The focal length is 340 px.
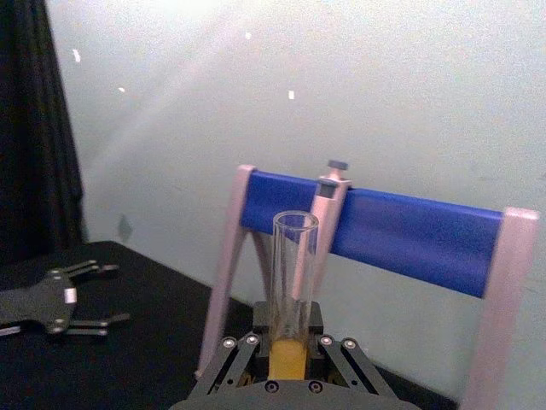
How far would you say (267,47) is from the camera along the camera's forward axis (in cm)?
47.5

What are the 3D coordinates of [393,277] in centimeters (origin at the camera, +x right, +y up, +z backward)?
(15.8, -9.2, -43.0)

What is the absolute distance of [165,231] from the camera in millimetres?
727

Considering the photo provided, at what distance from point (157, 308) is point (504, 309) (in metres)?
0.508

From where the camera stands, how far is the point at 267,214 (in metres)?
0.383

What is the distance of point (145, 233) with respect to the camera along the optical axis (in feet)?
2.546

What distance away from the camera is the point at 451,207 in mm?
273

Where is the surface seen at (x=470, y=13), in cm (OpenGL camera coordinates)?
(19.6, 18.8, -32.6)

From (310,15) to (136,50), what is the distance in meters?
0.398

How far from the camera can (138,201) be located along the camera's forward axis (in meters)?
0.766

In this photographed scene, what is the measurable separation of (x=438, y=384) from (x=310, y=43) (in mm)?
465

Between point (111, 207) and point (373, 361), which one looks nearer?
point (373, 361)

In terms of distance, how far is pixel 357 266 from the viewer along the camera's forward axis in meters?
0.458

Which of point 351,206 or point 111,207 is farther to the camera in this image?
point 111,207

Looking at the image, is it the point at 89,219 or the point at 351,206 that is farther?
the point at 89,219

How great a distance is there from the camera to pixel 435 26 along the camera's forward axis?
0.346 metres

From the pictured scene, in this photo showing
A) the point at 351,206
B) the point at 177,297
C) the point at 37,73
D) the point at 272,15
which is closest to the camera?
the point at 351,206

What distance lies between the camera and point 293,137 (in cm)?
48.1

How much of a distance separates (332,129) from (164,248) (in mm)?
476

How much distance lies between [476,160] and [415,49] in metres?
0.135

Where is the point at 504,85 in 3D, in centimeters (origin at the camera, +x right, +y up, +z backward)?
(22.6, 11.5, -32.1)

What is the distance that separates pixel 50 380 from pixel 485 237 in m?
0.509

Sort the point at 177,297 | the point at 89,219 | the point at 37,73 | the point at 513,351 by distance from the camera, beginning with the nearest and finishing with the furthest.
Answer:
1. the point at 513,351
2. the point at 177,297
3. the point at 37,73
4. the point at 89,219
